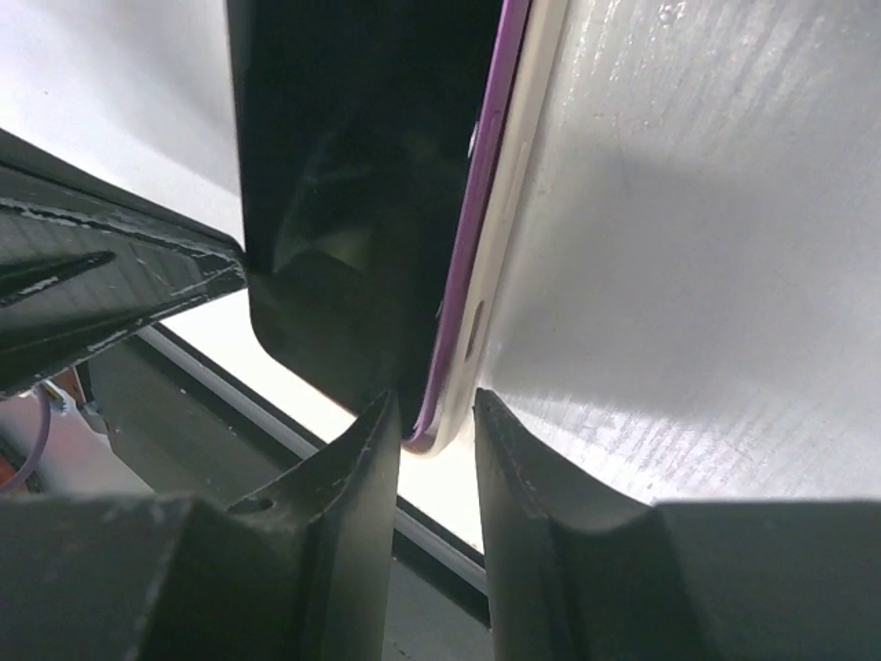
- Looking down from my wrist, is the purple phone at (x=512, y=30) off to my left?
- No.
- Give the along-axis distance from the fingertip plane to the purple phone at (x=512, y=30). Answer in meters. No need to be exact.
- 0.02 meters.
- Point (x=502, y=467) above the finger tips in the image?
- No.
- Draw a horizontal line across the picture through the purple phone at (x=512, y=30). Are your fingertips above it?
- No.
